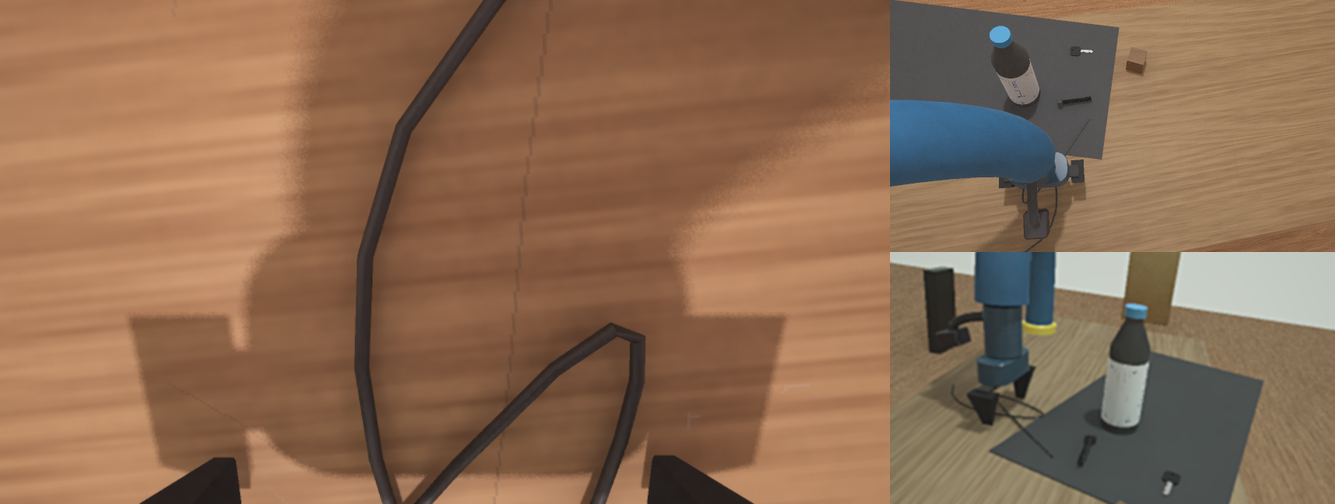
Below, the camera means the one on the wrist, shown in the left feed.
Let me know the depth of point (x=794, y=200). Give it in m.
0.094
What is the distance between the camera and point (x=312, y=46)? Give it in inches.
3.4
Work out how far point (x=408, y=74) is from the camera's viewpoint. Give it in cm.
8.8
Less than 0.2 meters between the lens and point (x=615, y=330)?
yes
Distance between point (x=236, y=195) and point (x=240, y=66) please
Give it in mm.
25
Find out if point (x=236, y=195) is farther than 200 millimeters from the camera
no
